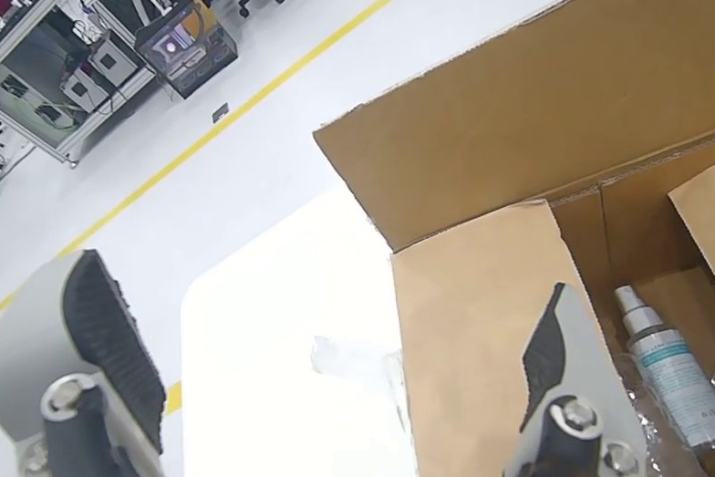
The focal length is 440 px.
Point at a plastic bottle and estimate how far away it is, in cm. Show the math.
Location: (669, 369)
Edges: (649, 387), (695, 359)
Apparent size = √((695 - 649)² + (387 - 359)²) = 54 px
True size ≈ 3.8 cm
Depth = focal length · true size / apparent size = 440 · 3.8 / 54 = 31.0 cm
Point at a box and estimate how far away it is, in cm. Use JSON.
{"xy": [701, 75], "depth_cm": 25.3}
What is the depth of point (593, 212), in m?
0.319
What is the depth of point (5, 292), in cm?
293.1
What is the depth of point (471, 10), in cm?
180.0
